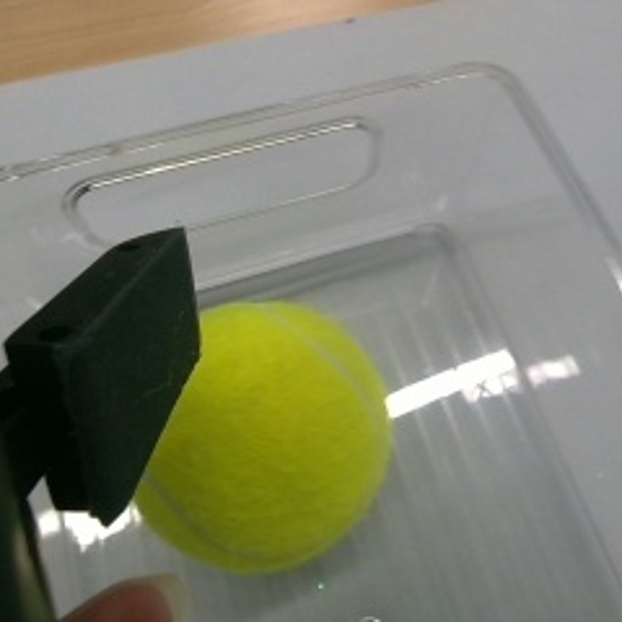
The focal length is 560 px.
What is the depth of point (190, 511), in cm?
12.2
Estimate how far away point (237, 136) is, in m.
0.230
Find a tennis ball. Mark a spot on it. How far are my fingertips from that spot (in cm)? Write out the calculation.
Where the fingertips would meet: pixel (403, 286), depth ≈ 10.8 cm
Tennis ball: pixel (265, 472), depth ≈ 11.9 cm
Forward = object depth − fingertip depth = 11.9 − 10.8 = 1.1 cm
Right of the fingertips ≈ -2.9 cm
Down from the fingertips ≈ 3.9 cm
Total distance = √(forward² + right² + down²) = √(1.1² + (-2.9)² + 3.9²) = 5.0 cm
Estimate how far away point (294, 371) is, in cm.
12.5
